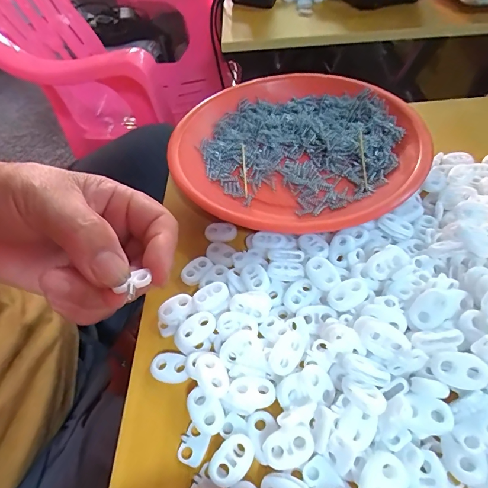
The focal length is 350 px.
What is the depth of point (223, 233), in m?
0.239
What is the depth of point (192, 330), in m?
0.189
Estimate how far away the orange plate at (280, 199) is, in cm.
28.1
